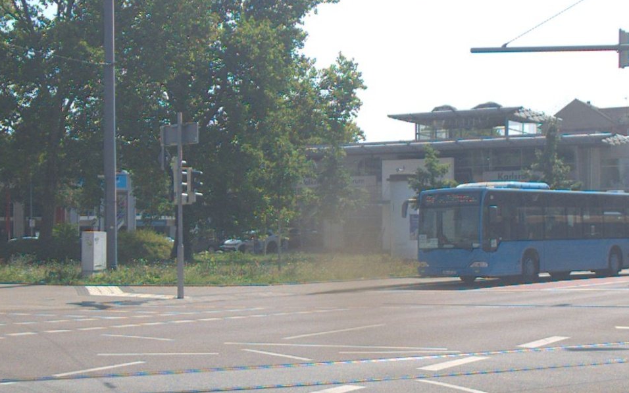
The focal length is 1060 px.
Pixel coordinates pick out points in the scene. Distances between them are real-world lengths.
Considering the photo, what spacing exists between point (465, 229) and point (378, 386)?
25.5m

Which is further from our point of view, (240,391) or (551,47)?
(551,47)

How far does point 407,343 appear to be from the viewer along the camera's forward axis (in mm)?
14459

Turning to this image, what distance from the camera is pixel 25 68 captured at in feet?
142

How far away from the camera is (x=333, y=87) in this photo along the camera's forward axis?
53960 mm

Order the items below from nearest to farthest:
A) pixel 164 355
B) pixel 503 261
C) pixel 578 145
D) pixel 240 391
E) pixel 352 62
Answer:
pixel 240 391, pixel 164 355, pixel 503 261, pixel 352 62, pixel 578 145

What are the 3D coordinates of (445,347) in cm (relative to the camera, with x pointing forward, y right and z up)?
(1399, 170, -189)

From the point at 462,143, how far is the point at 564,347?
60806 millimetres

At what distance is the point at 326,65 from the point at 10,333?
39.9 m

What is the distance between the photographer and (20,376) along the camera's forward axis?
11.2 meters

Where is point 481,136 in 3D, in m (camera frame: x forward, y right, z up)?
(73.65, 11.37, 3.89)

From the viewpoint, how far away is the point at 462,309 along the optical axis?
20.8 m

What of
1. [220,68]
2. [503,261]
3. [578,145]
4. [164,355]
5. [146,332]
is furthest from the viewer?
[578,145]

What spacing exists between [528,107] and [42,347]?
232ft

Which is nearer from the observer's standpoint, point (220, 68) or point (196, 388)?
point (196, 388)

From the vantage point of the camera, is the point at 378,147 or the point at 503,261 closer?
the point at 503,261

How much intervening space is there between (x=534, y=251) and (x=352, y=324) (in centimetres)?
1866

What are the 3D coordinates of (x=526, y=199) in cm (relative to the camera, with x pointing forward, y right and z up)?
(3438, 671, -11)

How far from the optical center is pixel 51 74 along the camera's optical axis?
1966 inches

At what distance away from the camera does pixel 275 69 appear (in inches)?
1914

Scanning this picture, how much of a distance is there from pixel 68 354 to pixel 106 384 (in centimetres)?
255

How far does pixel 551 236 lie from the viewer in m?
34.9

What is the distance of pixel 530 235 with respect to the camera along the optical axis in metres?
33.8
